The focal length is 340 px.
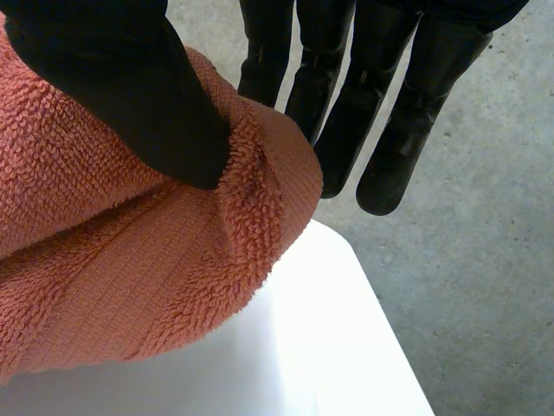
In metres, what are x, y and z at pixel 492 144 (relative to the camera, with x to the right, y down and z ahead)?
(0.380, -0.106, 0.590)

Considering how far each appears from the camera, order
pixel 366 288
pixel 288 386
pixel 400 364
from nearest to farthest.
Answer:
pixel 288 386 < pixel 400 364 < pixel 366 288

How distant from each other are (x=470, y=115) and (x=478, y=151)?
0.066m

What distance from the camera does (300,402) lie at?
0.746 ft

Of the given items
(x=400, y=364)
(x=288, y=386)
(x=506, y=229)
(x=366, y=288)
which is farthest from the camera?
(x=506, y=229)

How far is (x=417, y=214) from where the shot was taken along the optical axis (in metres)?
0.637

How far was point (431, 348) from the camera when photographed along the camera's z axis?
75.3 centimetres

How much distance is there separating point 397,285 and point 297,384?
0.511 meters

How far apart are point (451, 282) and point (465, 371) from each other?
10.02 inches

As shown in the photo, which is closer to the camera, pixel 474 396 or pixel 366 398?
pixel 366 398

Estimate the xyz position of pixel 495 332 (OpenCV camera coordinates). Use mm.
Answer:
(483, 277, 736)

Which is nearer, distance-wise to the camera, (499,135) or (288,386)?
(288,386)

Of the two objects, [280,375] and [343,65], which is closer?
[280,375]

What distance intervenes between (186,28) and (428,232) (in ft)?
1.813

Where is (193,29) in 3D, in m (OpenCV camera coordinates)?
(-0.123, -0.269, 0.518)

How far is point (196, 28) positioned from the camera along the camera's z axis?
517mm

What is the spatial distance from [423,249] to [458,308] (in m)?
0.173

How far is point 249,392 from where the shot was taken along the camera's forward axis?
21.4 centimetres

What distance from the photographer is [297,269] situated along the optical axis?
401mm

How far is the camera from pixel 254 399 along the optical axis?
0.691 ft

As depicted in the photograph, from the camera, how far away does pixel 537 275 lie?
683mm

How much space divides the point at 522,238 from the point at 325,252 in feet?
1.422

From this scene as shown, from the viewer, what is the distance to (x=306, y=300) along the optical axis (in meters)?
0.350
